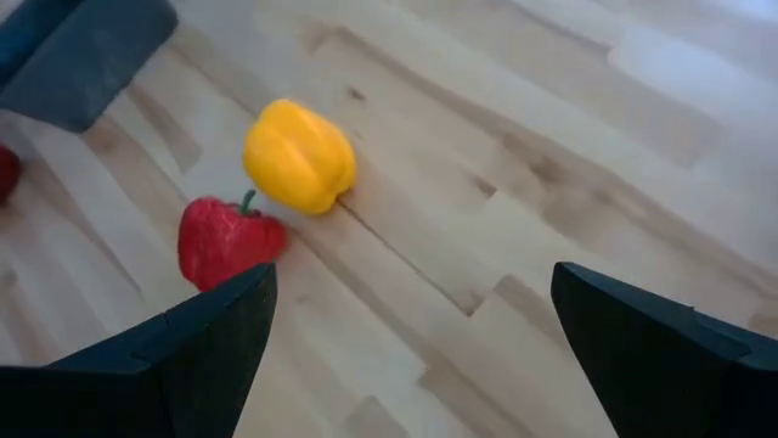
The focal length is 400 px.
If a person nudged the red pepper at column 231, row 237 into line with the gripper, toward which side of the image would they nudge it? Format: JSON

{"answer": "right"}

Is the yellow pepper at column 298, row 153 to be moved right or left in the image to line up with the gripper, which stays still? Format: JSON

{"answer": "right"}

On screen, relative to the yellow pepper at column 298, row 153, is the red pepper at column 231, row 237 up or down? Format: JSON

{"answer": "down"}

